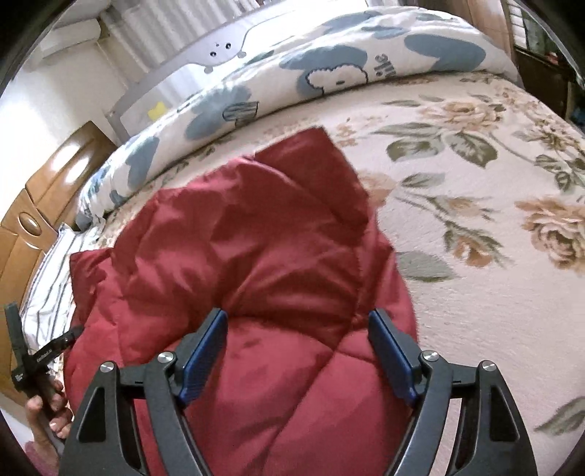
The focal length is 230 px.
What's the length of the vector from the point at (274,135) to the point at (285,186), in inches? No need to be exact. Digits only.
14
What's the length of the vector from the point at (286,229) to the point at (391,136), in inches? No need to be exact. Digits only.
11
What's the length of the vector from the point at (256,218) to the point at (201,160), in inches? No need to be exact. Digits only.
21
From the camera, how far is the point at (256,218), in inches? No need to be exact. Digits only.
6
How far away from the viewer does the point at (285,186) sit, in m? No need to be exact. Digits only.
0.15
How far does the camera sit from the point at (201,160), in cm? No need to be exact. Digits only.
55
